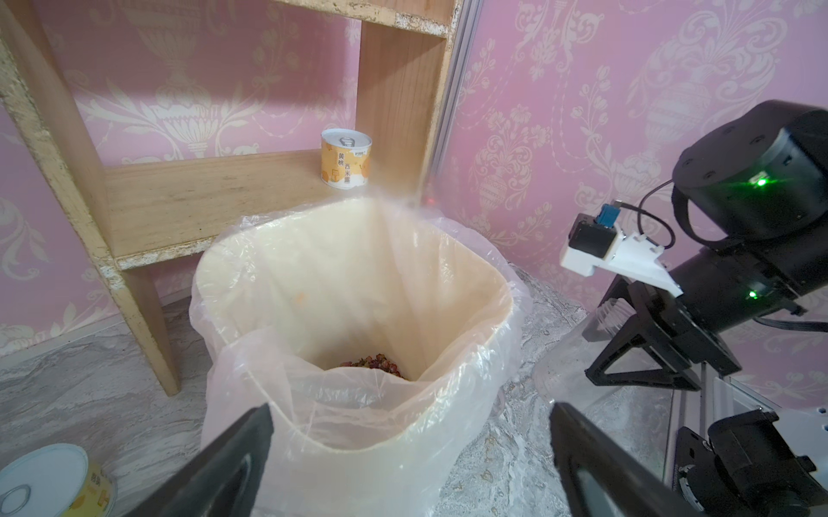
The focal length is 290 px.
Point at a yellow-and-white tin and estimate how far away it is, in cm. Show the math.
Pixel: (346, 144)
Edge pixels: (321, 158), (369, 158)
Size in the image = 369 - 321 = 48 px
True size: about 6.9 cm
Depth = focal length * true size / size in the image = 290 * 6.9 / 48 = 41.7 cm
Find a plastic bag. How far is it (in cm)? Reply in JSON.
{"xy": [323, 286], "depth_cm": 34.1}
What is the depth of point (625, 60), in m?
0.553
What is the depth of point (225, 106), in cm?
44.3
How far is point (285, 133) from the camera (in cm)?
52.9
